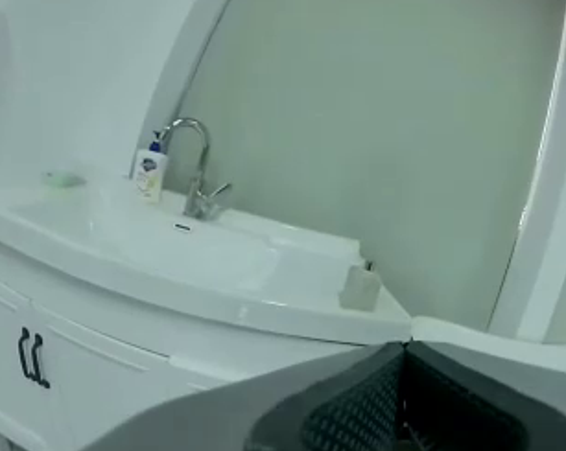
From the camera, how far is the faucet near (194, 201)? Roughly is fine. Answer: 0.83 m
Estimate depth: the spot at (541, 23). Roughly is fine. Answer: 0.80 m
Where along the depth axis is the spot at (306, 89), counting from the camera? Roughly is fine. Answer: 0.98 m
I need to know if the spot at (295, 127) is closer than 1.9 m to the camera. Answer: Yes
